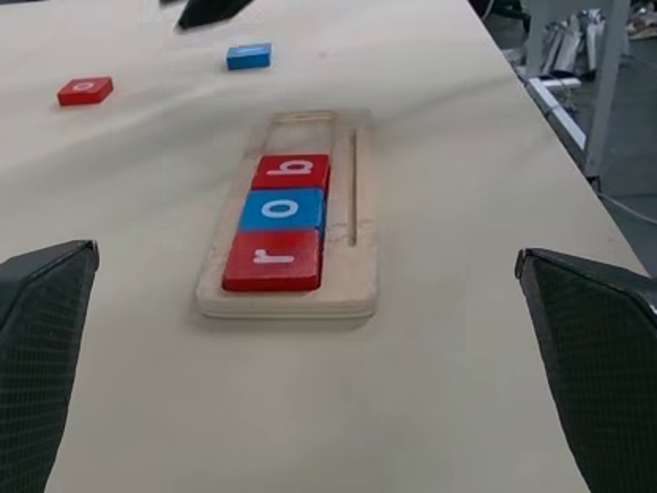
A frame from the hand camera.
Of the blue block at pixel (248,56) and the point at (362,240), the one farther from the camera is the blue block at pixel (248,56).
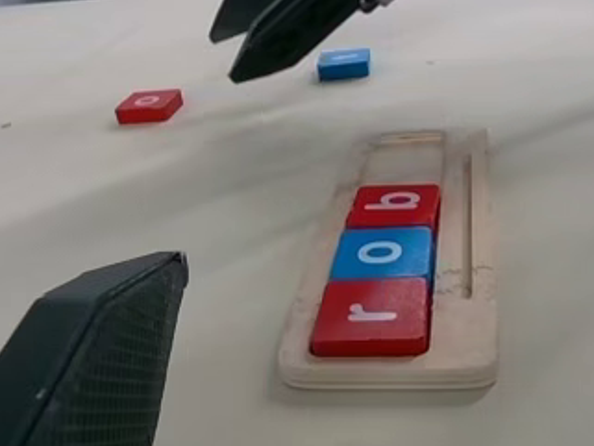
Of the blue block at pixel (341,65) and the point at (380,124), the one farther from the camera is the blue block at pixel (341,65).
